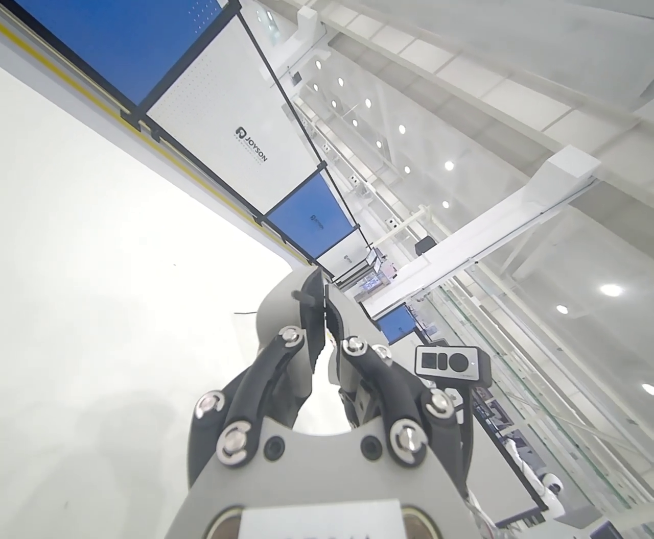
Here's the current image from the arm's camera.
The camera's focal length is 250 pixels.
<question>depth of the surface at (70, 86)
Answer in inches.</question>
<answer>49.6</answer>
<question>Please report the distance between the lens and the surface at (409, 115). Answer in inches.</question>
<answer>150.7</answer>
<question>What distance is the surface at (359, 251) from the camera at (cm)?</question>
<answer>379.1</answer>
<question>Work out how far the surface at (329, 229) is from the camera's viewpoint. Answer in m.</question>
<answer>3.166</answer>
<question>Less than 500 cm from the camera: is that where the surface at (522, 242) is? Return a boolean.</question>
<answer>true</answer>
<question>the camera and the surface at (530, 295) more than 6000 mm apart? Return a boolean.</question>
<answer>false</answer>
